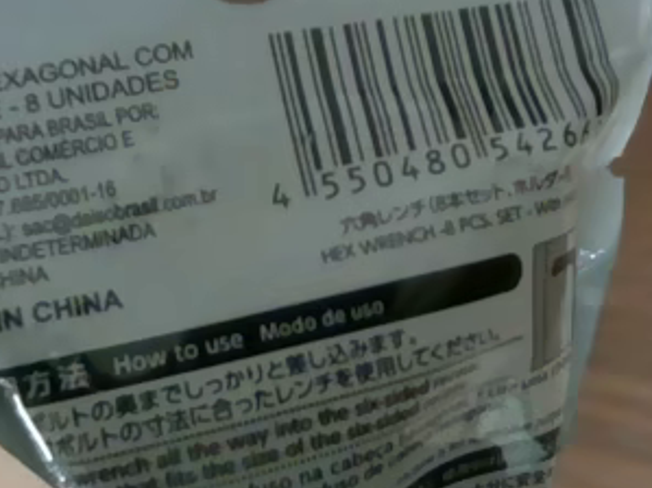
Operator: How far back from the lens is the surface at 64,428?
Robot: Somewhere near 5.8 centimetres.
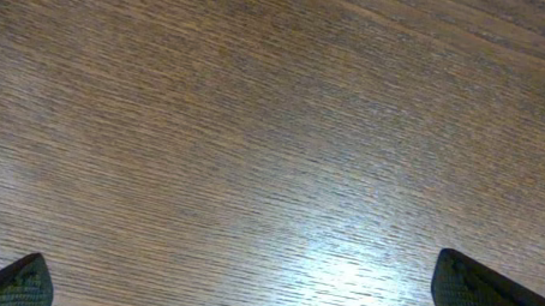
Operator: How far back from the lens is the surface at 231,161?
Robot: Somewhere near 14.1 centimetres.
